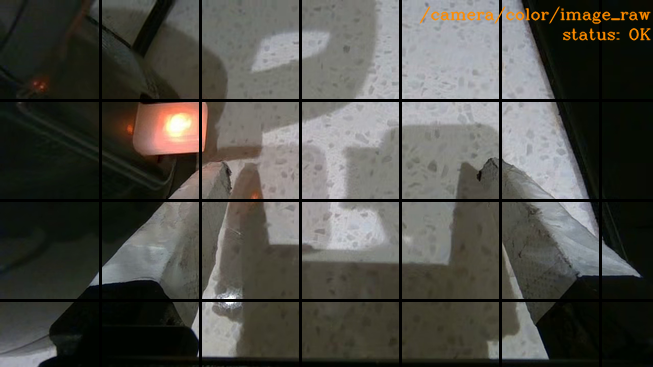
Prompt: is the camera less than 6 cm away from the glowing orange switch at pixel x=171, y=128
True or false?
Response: False

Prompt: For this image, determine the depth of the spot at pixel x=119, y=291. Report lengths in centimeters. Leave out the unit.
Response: 7.2

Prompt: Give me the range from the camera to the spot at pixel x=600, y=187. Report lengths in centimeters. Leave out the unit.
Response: 12.8

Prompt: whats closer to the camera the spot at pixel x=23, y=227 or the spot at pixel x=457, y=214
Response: spot at pixel x=23, y=227

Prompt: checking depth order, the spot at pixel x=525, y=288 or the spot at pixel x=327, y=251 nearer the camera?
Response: spot at pixel x=525, y=288

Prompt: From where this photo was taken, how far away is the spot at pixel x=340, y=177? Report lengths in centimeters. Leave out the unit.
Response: 14.4

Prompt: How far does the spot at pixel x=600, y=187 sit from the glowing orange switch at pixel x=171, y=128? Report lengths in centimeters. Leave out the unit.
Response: 16.3

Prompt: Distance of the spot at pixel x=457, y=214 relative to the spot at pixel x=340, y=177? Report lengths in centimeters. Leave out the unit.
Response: 5.1

